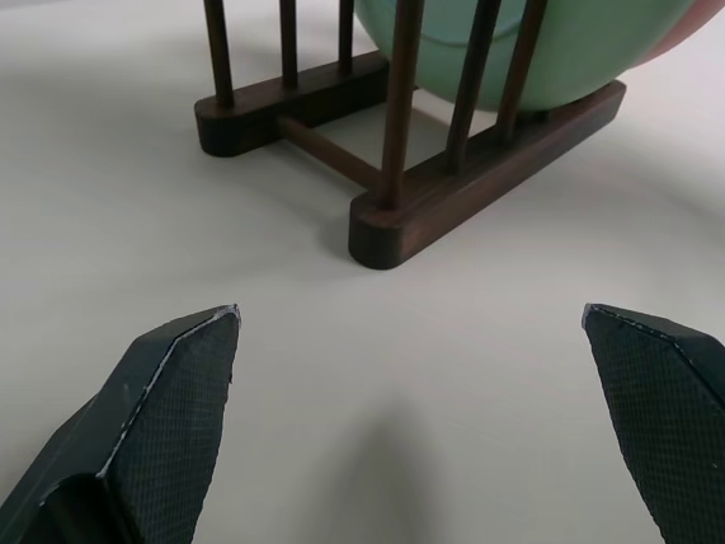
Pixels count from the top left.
Please give distance of the rack near (404, 206) from pixel (174, 413). [metres] Round it. -> Measured point to point, the rack near (404, 206) and pixel (174, 413) are 0.13 meters apart.
What is the distance between the camera and the rack near (404, 206) (metres)? Round it. -> Relative to the camera, the rack near (404, 206) sits at a depth of 0.19 meters.
How far is pixel (439, 267) from pixel (679, 497) (metres)? Round it. -> As the crow flies, pixel (439, 267) to pixel (679, 497) is 0.13 meters.
i need the depth for pixel (533, 186)
[metres] Round it. -> Pixel (533, 186) is at a depth of 0.24 meters.
Is pixel (417, 432) less than 0.3 meters out from the lens? Return a boolean. -> True
I need to know: is pixel (174, 413) over 0.029 meters from the camera? Return a boolean. -> True
Find the distance between pixel (373, 310) and the camera. [metres] Round it. -> The distance between the lens and pixel (373, 310) is 0.17 meters.
